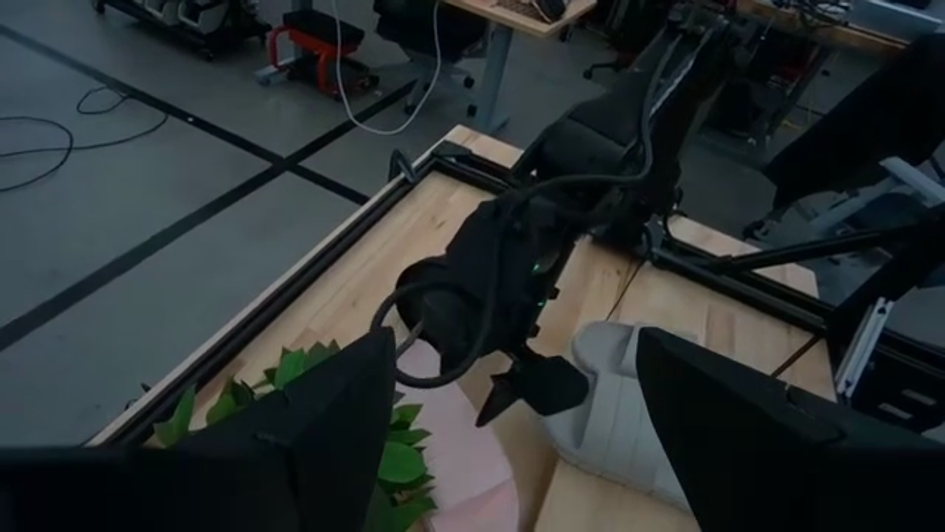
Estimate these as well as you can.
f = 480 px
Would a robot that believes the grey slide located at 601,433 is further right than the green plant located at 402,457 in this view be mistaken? no
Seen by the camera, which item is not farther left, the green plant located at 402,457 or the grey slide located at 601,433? the grey slide
